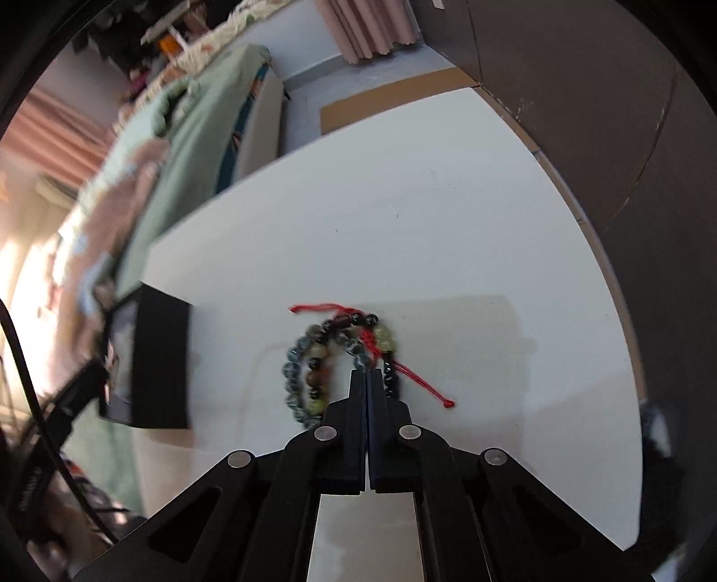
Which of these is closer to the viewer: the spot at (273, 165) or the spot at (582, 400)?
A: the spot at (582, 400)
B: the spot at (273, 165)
A
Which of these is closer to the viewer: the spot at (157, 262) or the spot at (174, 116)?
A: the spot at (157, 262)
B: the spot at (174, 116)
A
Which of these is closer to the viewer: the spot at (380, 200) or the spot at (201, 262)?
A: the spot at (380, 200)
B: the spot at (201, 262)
A
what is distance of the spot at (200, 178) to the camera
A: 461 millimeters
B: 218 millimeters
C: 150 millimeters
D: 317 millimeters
A
